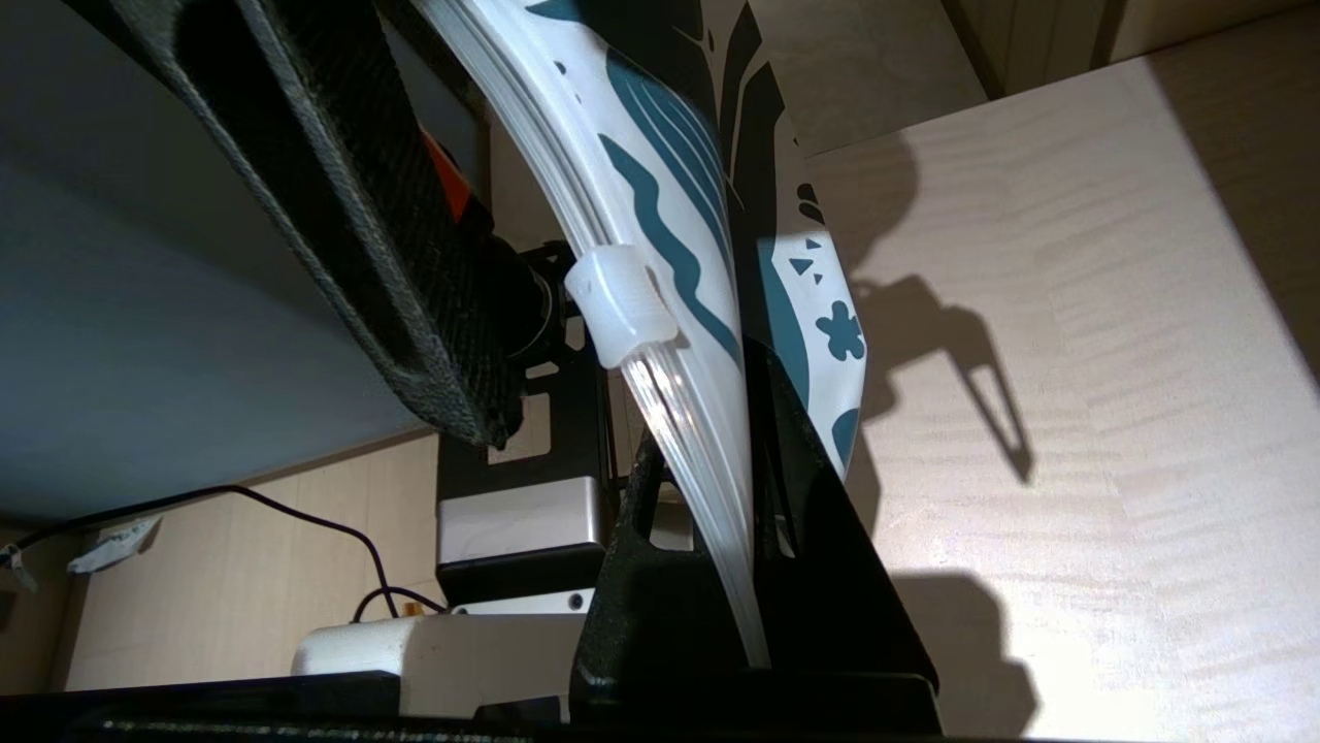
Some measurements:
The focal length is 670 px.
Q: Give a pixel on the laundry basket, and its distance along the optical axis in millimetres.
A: There isn't a laundry basket in this view.
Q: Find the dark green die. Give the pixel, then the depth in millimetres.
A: I can't find the dark green die in this picture.
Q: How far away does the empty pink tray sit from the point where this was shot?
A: No empty pink tray in view, so I can't say.
